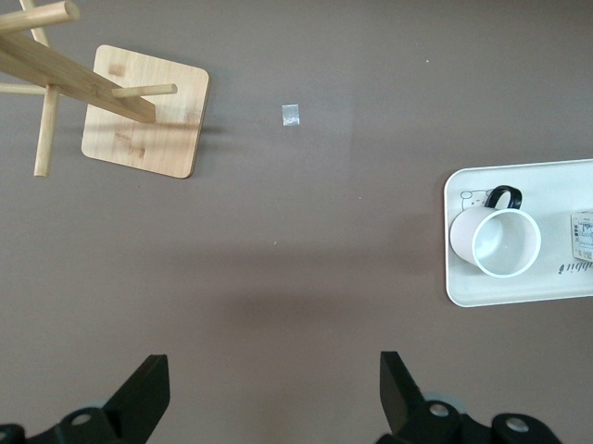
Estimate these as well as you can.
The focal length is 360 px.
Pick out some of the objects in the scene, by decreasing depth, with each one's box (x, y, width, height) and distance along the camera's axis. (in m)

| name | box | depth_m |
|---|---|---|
| white mug | [449, 185, 92, 93] | 0.563 |
| white tray | [444, 160, 149, 147] | 0.557 |
| silver tape piece | [282, 105, 18, 21] | 0.531 |
| wooden mug rack | [0, 0, 209, 179] | 0.482 |

